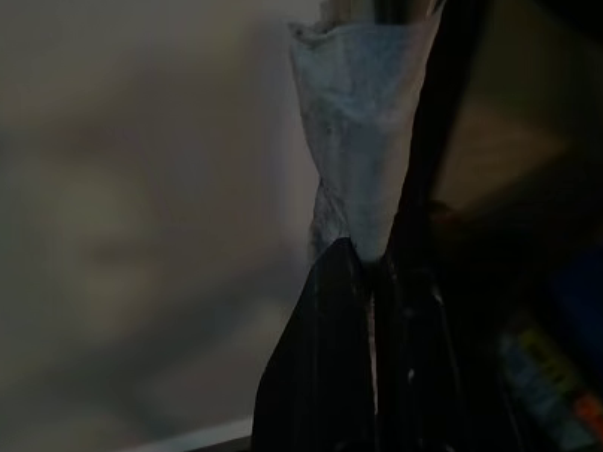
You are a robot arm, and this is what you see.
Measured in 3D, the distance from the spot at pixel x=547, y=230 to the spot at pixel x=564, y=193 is 7 centimetres.
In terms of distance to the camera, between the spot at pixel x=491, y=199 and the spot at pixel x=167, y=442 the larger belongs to the spot at pixel x=491, y=199.
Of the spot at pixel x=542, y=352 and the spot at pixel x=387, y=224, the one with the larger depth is the spot at pixel x=542, y=352.
